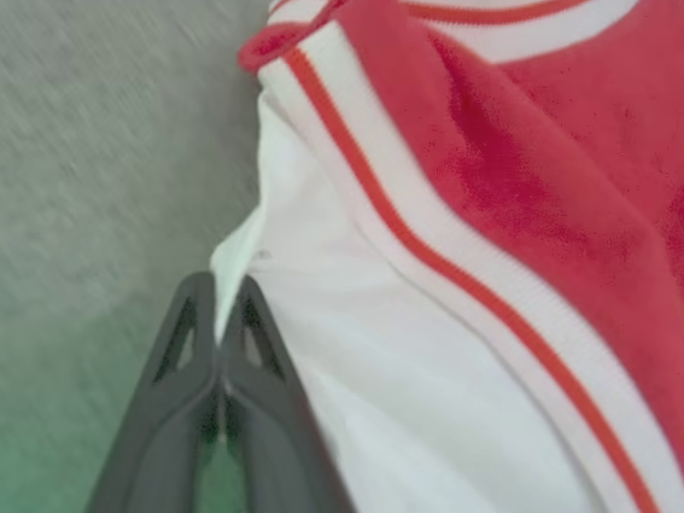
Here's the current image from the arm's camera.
**Question:** How far would I have to move to get from the spot at x=10, y=169 to the spot at x=77, y=76 in a straight line? Use millimeters. A rough figure will do.
**Answer:** In the real scene, the spot at x=10, y=169 and the spot at x=77, y=76 are separated by 30 millimeters, point to point.

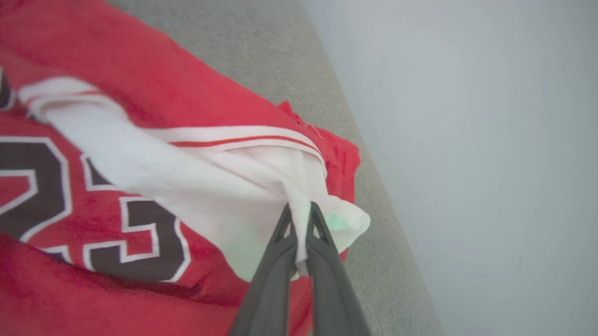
**Question:** How far would I have to move to get from the spot at x=488, y=324 to the spot at x=179, y=28 in a straight line? Use millimeters. A rough figure will do.
**Answer:** In the real scene, the spot at x=488, y=324 and the spot at x=179, y=28 are separated by 513 millimeters, point to point.

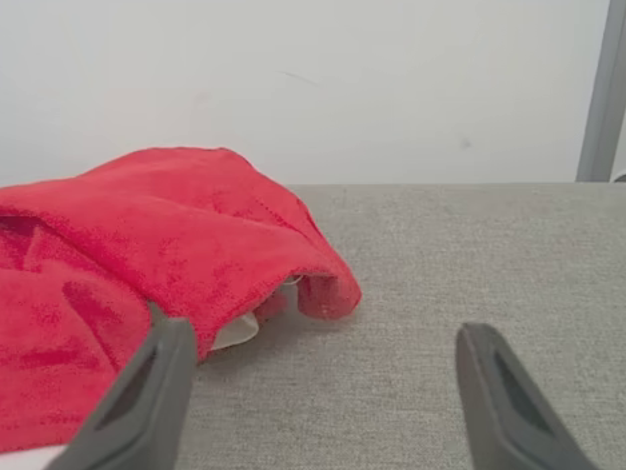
**Question:** How far would I have to move to get from the spot at x=578, y=331 to the spot at x=256, y=383 in a straight line? Use millimeters. A rough figure will do.
**Answer:** In the real scene, the spot at x=578, y=331 and the spot at x=256, y=383 are separated by 132 millimeters, point to point.

